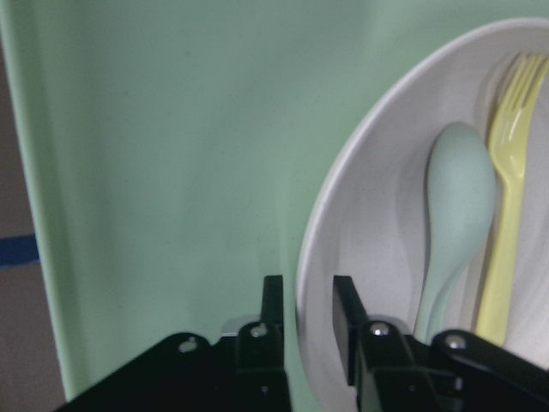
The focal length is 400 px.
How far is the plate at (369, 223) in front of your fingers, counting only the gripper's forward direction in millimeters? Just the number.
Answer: 14
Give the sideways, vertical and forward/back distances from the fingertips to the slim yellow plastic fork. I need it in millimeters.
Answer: 92 to the right, 62 up, 41 forward
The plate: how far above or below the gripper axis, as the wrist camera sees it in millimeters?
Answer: 29 up
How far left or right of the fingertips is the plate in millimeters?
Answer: 25 to the right
